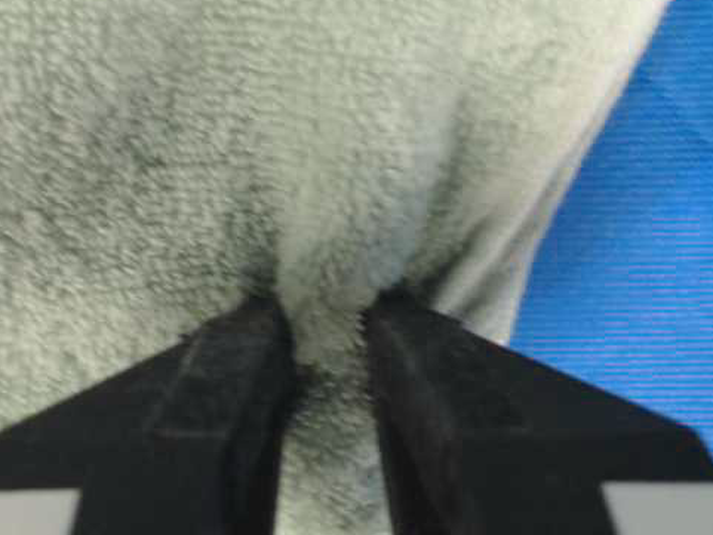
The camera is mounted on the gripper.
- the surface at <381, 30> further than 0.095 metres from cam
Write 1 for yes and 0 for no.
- 1
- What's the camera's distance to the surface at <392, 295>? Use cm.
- I'd say 14 centimetres.
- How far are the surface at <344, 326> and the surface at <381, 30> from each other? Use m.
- Close to 0.04 metres.
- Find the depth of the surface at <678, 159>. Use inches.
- Looks like 7 inches.
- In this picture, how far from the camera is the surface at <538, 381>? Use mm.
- Estimated at 106 millimetres.
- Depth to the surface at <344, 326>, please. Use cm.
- 14 centimetres.
